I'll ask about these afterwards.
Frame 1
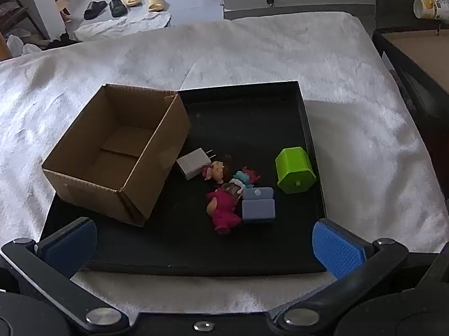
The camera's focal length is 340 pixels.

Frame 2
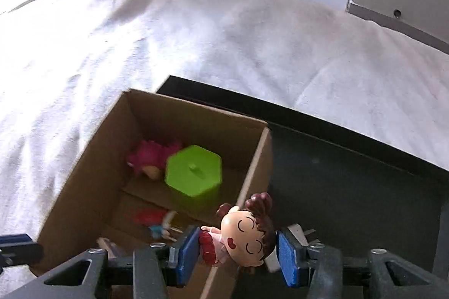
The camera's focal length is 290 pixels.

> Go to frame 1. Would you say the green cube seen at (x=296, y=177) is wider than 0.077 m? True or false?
false
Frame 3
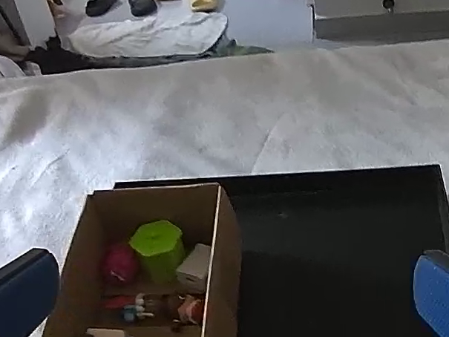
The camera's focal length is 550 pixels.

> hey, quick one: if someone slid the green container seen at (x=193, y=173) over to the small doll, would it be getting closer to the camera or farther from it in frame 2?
closer
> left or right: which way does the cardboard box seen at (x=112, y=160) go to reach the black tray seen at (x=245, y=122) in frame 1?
right
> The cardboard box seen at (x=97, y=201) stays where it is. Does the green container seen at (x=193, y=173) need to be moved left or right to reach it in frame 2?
left
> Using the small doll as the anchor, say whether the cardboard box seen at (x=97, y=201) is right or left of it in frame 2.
left
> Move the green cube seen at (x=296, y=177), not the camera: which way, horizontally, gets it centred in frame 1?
left
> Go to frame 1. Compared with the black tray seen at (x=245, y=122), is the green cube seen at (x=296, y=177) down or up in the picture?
down
